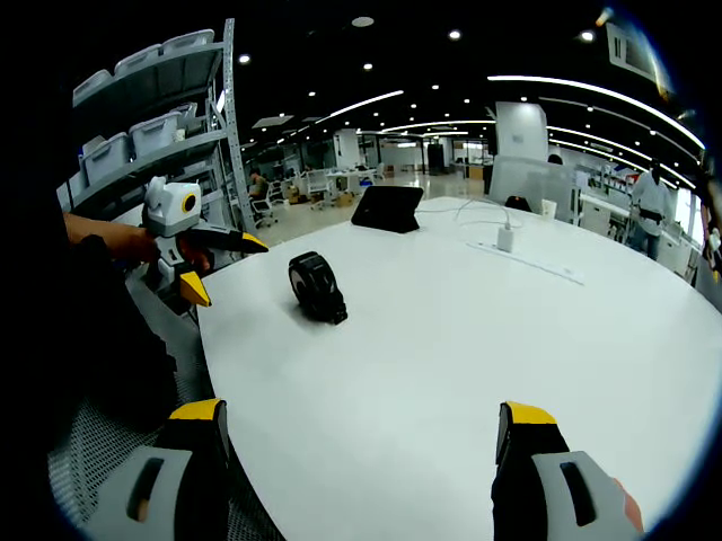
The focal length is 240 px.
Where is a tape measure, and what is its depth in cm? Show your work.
Pixel: (311, 276)
Opposite edges: (302, 255), (329, 320)
Span in pixels = √((329 − 302)² + (320 − 255)²) = 70 px
Actual span ≈ 10.1 cm
Depth = focal length × actual span ÷ span in pixels = 240 × 10.1 ÷ 70 = 34.6 cm
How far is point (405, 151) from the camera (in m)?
4.805
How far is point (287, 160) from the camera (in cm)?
492.2
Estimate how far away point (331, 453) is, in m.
0.170
